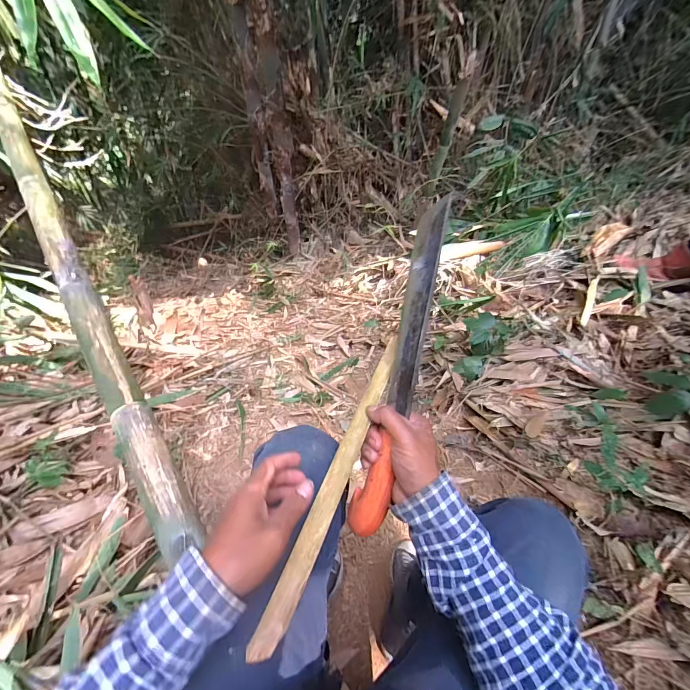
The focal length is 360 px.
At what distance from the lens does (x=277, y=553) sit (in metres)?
0.288

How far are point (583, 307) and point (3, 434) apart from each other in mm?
2147

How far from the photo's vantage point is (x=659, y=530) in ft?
2.299

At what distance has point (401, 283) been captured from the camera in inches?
74.42

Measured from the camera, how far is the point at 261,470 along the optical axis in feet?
1.136

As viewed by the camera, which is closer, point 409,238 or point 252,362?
point 252,362

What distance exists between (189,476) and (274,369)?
33.51 inches

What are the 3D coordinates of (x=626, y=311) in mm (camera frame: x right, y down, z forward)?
(1067, -127, 1346)

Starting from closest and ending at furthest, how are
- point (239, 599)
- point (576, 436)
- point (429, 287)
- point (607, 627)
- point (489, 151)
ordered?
point (239, 599), point (429, 287), point (607, 627), point (576, 436), point (489, 151)

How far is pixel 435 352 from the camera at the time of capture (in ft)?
4.547

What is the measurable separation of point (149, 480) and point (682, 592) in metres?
0.902

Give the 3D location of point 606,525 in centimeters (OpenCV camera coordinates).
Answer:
(53.1, 36.6, 72.0)

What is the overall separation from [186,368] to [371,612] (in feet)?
4.212

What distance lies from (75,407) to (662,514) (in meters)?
1.790

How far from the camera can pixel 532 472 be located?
899mm

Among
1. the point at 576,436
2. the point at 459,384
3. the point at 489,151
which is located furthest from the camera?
the point at 489,151

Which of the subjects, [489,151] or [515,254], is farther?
[489,151]

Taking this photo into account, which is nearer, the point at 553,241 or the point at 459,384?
the point at 459,384

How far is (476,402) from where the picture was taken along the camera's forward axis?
3.829 ft

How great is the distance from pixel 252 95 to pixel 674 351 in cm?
258.9

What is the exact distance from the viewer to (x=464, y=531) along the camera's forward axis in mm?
339

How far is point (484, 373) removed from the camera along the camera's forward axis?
48.77 inches

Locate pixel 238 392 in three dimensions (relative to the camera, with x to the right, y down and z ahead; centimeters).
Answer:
(-46.1, 20.7, 153.5)
